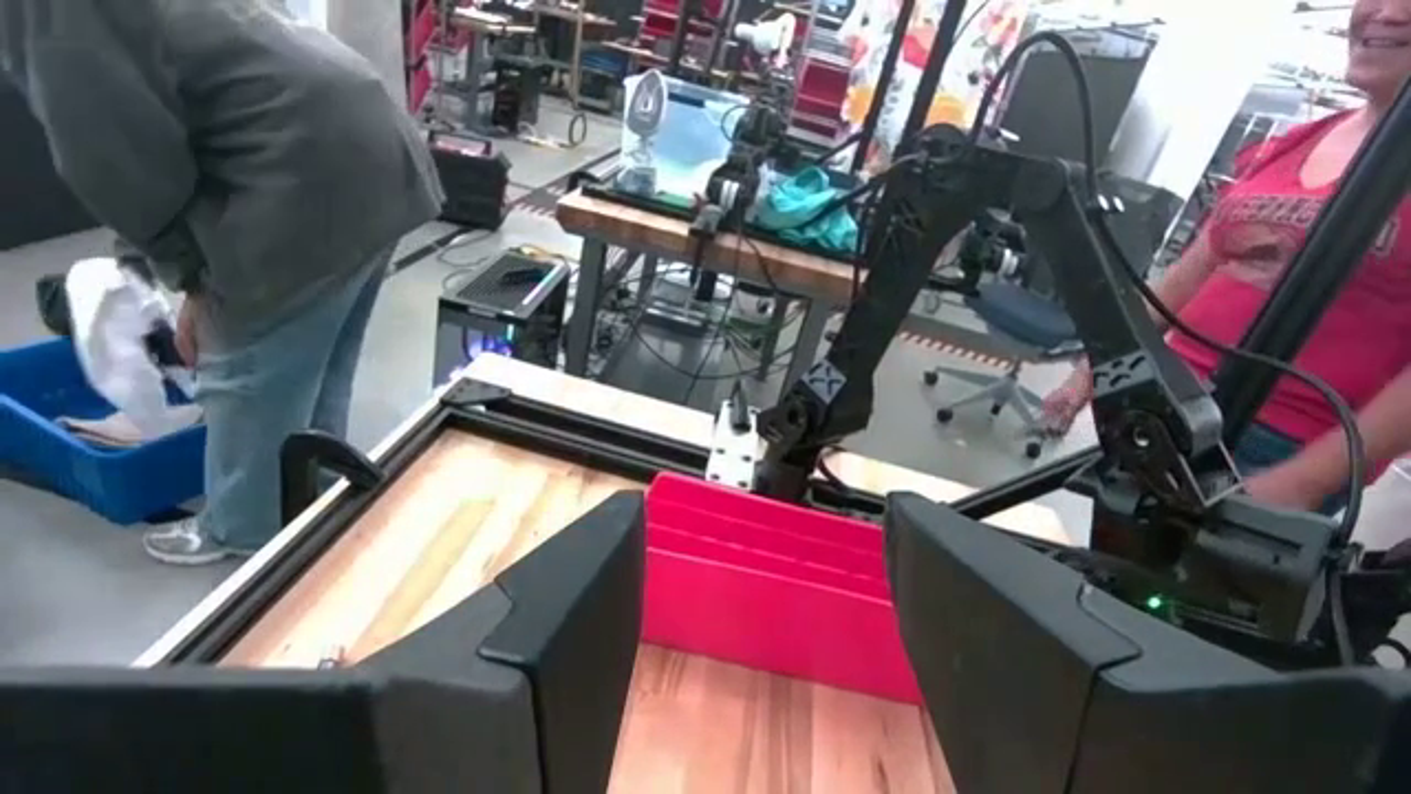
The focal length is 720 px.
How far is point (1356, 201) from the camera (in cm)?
55.7
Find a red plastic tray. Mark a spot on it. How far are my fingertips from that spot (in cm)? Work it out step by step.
Where the fingertips would meet: at (776, 528), depth ≈ 11.0 cm
Red plastic tray: at (796, 620), depth ≈ 54.3 cm
Ahead = object depth - fingertip depth = 54.3 - 11.0 = 43.3 cm
Right of the fingertips ≈ 5.6 cm
Down from the fingertips ≈ 14.7 cm
Straight-line distance = sqrt(ahead^2 + right^2 + down^2) = sqrt(43.3^2 + 5.6^2 + 14.7^2) = 46.1 cm
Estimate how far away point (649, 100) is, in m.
1.844
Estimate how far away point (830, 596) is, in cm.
52.4
